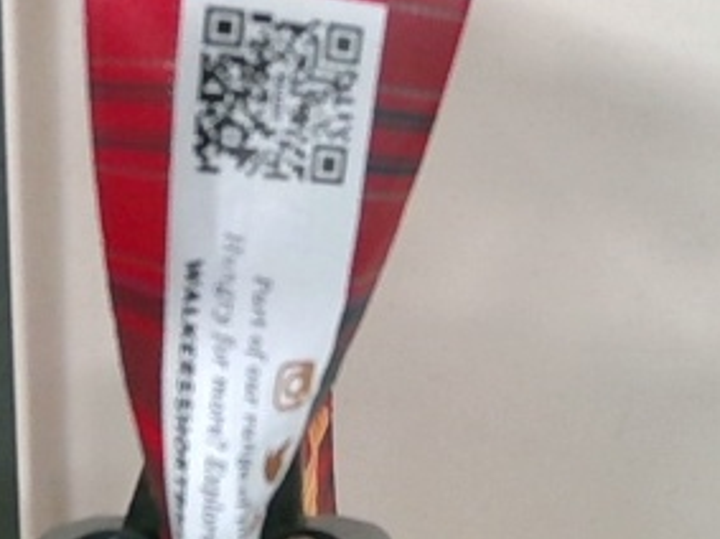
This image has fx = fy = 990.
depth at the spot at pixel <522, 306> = 9.7 inches.
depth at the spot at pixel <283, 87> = 3.7 inches.
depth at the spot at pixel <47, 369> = 9.2 inches.
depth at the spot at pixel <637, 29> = 8.9 inches.
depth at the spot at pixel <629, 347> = 9.9 inches.
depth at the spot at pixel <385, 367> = 9.7 inches.
